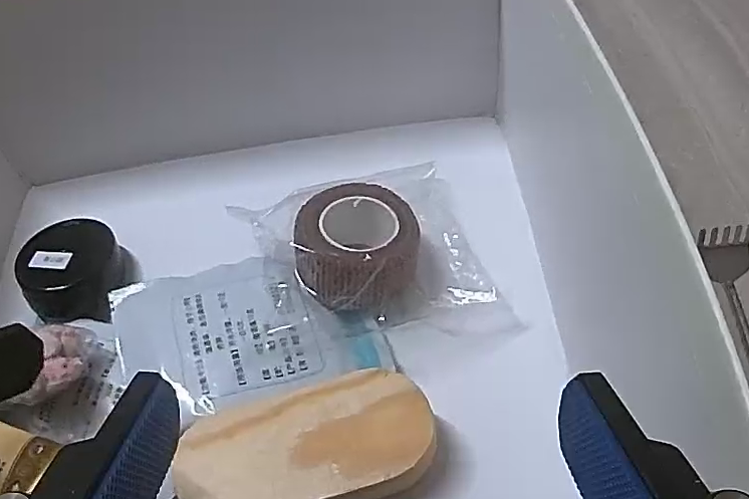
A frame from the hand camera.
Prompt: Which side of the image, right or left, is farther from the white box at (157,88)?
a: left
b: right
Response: b

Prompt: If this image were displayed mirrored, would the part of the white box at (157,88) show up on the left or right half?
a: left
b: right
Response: b

